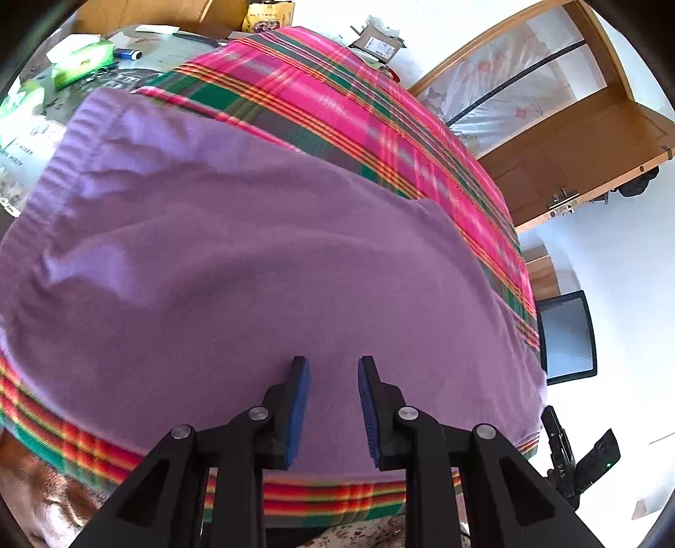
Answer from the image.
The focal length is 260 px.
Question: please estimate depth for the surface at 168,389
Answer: 8.7 centimetres

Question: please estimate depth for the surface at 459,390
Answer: 19.3 centimetres

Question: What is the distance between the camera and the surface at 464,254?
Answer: 24.4 centimetres

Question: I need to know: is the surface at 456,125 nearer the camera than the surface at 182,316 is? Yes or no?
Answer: no

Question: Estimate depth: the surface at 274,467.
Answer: 6.4 centimetres

